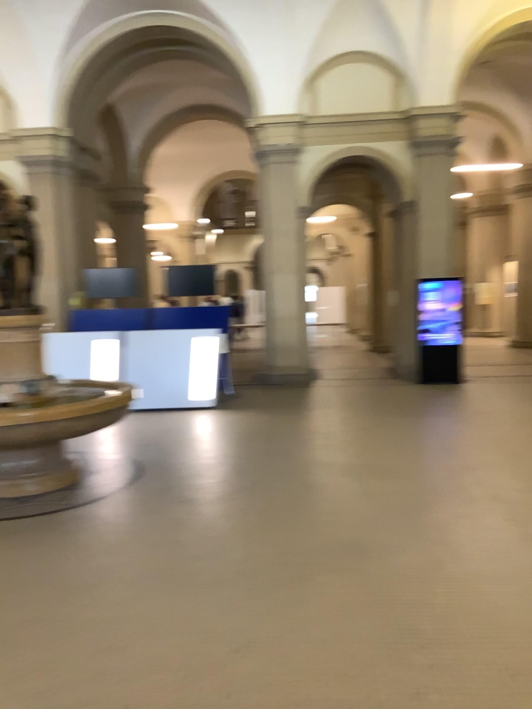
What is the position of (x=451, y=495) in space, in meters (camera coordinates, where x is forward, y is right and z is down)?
(4.55, 1.43, 1.14)

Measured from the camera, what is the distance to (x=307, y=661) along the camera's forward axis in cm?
257

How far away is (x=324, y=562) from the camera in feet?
11.5

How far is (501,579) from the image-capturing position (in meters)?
3.26

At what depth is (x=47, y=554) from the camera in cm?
374

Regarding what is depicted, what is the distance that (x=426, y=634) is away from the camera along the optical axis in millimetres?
2740

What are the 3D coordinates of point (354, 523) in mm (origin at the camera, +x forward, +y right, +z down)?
(4078, 617, 1215)

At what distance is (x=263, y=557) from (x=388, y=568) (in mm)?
740

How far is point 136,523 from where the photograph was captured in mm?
4184

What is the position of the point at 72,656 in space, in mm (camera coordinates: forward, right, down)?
(2662, -865, 1390)

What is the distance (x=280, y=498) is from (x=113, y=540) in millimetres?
1315

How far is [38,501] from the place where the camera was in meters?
4.60

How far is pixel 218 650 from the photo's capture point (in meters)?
2.67

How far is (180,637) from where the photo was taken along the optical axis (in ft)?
9.13
